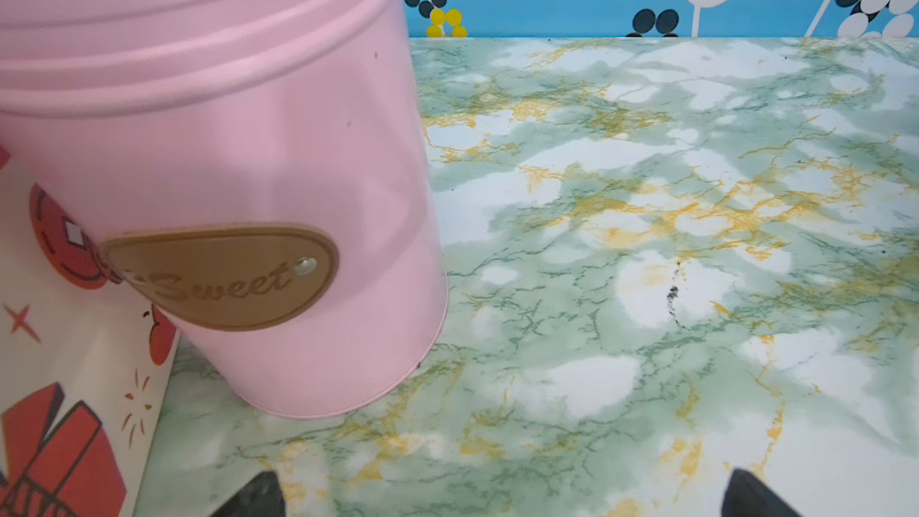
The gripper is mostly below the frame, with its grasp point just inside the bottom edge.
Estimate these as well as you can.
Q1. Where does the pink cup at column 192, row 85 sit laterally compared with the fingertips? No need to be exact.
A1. left: 0.06 m

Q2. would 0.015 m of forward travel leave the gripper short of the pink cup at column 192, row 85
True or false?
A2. true

